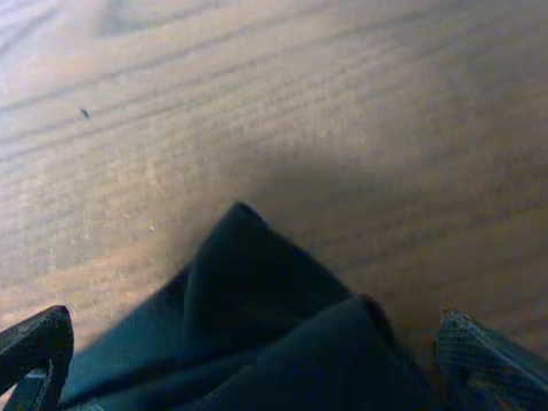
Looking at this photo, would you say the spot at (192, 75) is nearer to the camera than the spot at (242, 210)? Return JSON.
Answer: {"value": false}
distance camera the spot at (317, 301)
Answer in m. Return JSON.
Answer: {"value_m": 0.114}
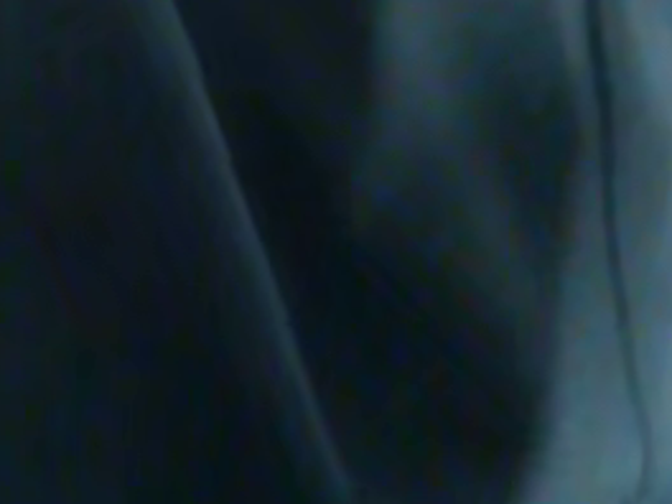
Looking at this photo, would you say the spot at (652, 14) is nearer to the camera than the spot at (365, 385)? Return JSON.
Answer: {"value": false}
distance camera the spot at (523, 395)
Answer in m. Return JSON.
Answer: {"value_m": 0.161}
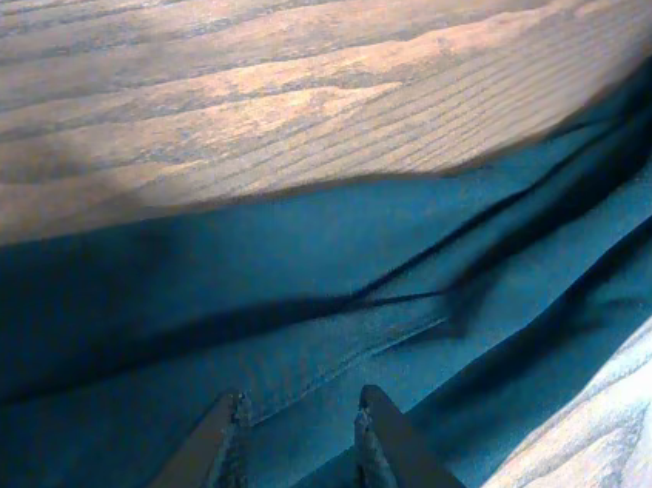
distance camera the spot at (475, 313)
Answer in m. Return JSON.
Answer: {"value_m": 0.209}
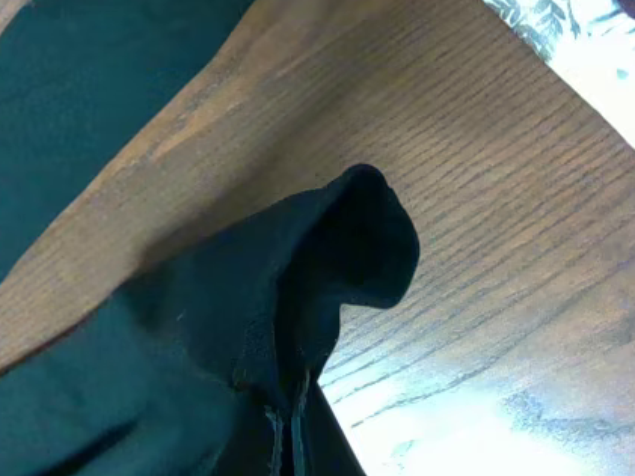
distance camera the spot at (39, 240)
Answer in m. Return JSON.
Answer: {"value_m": 0.259}
